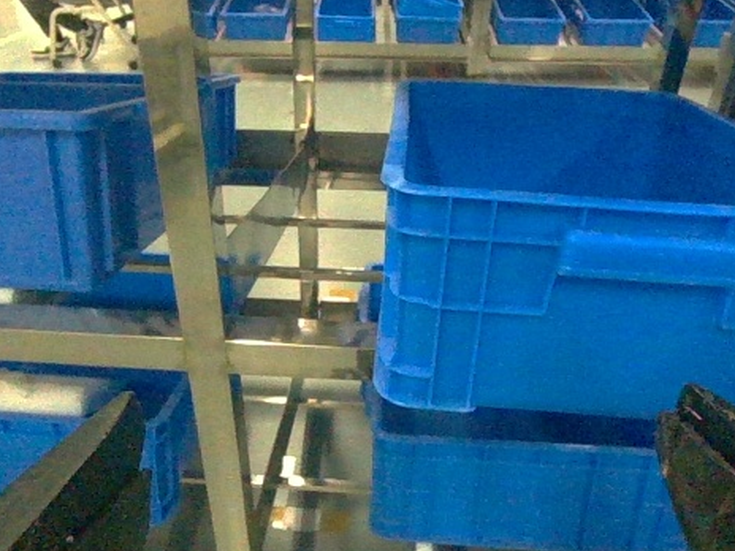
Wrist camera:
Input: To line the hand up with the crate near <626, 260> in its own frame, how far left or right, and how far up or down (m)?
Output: Right: 0.152 m / down: 0.120 m
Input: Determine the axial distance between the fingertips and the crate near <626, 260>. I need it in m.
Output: 0.243 m
